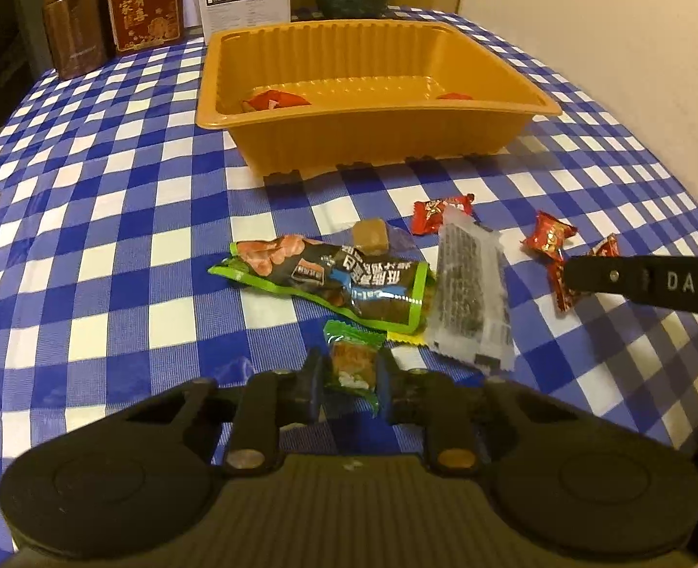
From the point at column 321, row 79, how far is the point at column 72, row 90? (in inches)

Around 14.2 inches, point to point.

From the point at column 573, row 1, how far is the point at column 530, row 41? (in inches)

Around 5.0 inches, point to point.

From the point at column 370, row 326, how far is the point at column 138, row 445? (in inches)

Around 5.1 inches, point to point.

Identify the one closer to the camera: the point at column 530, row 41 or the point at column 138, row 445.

The point at column 138, row 445 is the nearer one.

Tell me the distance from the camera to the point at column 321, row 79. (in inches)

It's about 13.5 inches away.

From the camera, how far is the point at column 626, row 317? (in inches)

It's 7.7 inches away.

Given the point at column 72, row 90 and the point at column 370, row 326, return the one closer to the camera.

The point at column 370, row 326 sits closer.

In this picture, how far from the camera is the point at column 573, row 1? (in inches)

13.9 inches.

